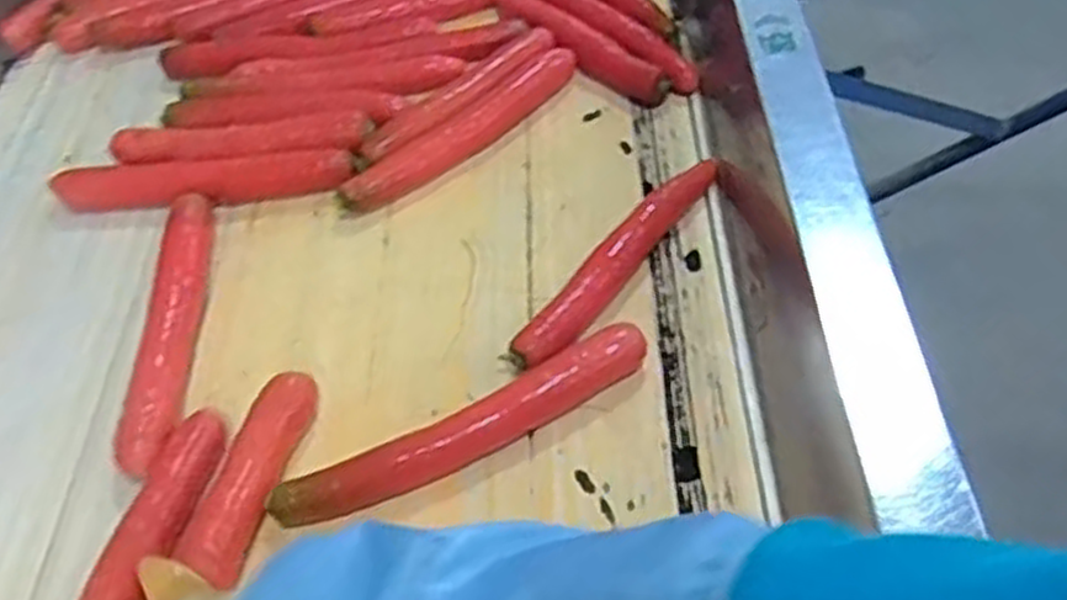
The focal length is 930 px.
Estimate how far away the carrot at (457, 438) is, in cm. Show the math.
Opposite edges: (277, 522), (647, 342)
Physical size ≈ 26.5 cm
Size in the image = sqrt((647 - 277)^2 + (522 - 342)^2) = 411 px
Depth = focal length * physical size / size in the image = 930 * 26.5 / 411 = 60.0 cm
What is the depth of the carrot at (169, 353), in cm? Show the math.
Opposite edges: (203, 196), (135, 479)
Physical size ≈ 21.0 cm
Size in the image = sqrt((203 - 135)^2 + (479 - 196)^2) = 291 px
Depth = focal length * physical size / size in the image = 930 * 21.0 / 291 = 67.1 cm
